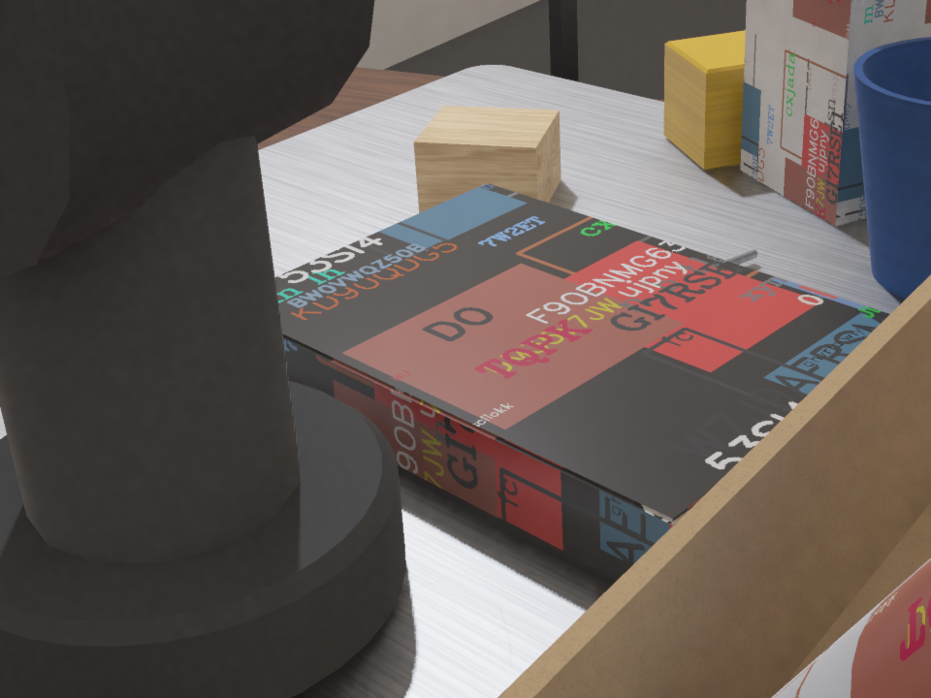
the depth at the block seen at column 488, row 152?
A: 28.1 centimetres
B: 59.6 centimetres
B
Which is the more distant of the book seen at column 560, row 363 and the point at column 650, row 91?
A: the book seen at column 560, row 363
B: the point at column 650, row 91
B
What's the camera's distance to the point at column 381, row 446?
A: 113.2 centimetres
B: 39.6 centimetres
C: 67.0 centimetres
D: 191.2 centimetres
B
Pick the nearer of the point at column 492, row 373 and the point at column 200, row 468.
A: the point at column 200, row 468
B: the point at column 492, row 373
A
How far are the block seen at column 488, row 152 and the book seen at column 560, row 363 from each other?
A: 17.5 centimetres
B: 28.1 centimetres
A
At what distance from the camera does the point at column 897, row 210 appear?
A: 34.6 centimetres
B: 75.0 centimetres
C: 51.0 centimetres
C
